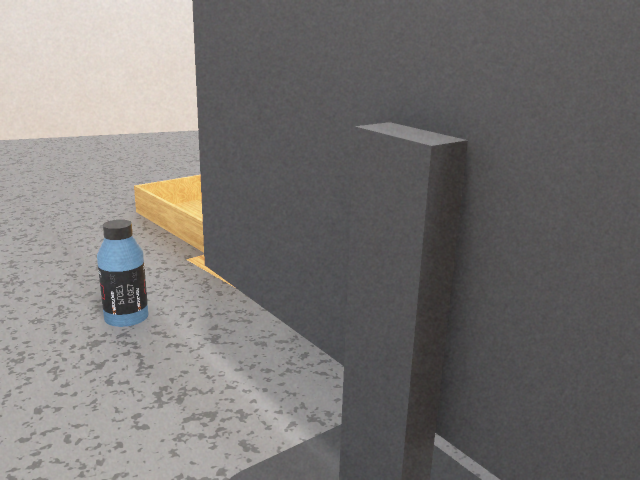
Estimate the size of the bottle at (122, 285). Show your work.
Real size: about 11.7 cm
Edge pixels: (116, 220), (127, 325)
Size in pixels = sqrt((127 - 116)^2 + (325 - 220)^2) = 106 px
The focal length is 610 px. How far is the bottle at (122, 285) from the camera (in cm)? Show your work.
Distance from the camera = focal length * real size / size in pixels = 610 * 11.7 / 106 = 67.3 cm
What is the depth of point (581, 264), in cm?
26.0
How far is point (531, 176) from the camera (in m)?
0.271
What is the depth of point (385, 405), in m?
0.346
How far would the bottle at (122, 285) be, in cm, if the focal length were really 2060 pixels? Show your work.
Distance from the camera = focal length * real size / size in pixels = 2060 * 11.7 / 106 = 227.4 cm
